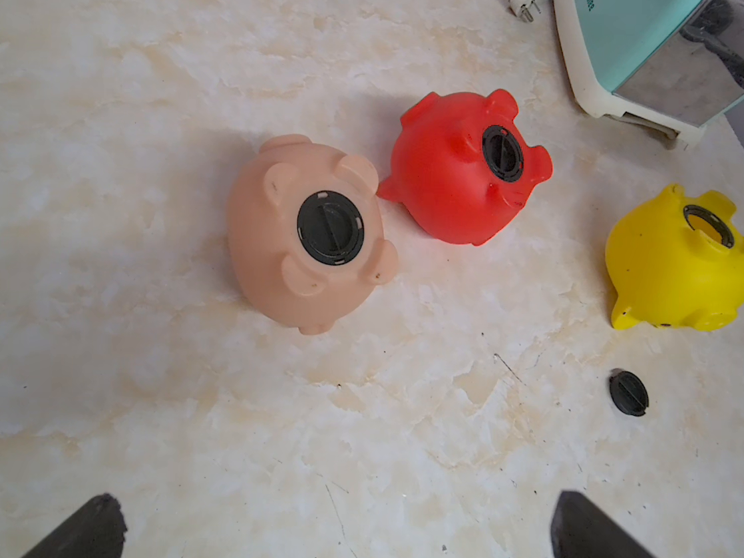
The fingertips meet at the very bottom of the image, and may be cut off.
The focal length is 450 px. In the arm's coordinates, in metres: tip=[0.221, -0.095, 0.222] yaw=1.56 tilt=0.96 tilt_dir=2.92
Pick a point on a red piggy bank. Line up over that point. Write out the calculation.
Red piggy bank: at (467, 172)
Spot straight below the gripper: (238, 510)
Gap right in the picture ≈ 0.138 m
Gap up in the picture ≈ 0.204 m
Picture right, in the arm's axes = (cos(yaw), sin(yaw)) = (cos(1.56), sin(1.56)) = (0.011, 1.000)
Picture up, in the arm's axes = (-sin(yaw), cos(yaw)) = (-1.000, 0.011)
Move = gap right * picture right + gap up * picture up = 0.138 * (0.011, 1.000) + 0.204 * (-1.000, 0.011) = (-0.202, 0.140) m
Target = tip + move = (0.221, -0.095) + (-0.202, 0.140) = (0.019, 0.045) m
Distance to move = sqrt((-0.202)^2 + 0.140^2) = 0.246 m
Already lined up (within 0.02 m)? 0.246 >= 0.02, so no
